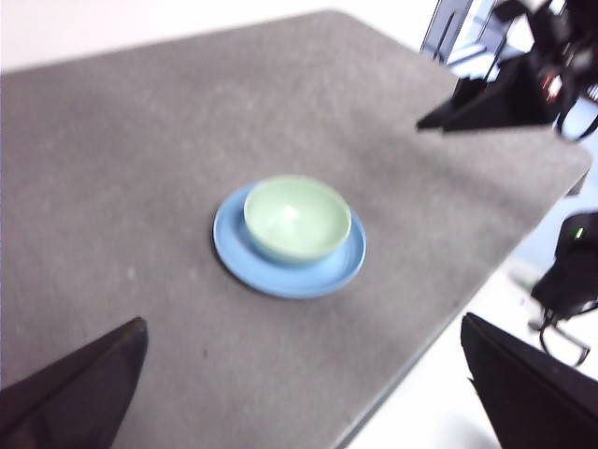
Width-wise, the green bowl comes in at 139 mm.
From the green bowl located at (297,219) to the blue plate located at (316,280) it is 100 mm.
